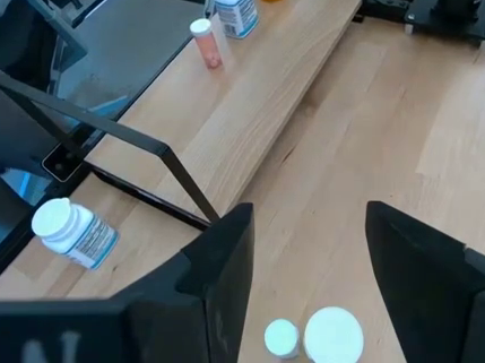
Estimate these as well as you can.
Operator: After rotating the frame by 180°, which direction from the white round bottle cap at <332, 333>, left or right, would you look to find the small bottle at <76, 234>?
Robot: right
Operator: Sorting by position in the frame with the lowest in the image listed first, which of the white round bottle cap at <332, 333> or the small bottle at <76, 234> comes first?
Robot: the white round bottle cap
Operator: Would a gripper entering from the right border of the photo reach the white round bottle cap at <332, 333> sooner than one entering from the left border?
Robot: yes
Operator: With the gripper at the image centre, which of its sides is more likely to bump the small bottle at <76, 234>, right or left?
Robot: left
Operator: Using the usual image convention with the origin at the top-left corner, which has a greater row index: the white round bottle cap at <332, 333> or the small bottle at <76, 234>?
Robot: the white round bottle cap
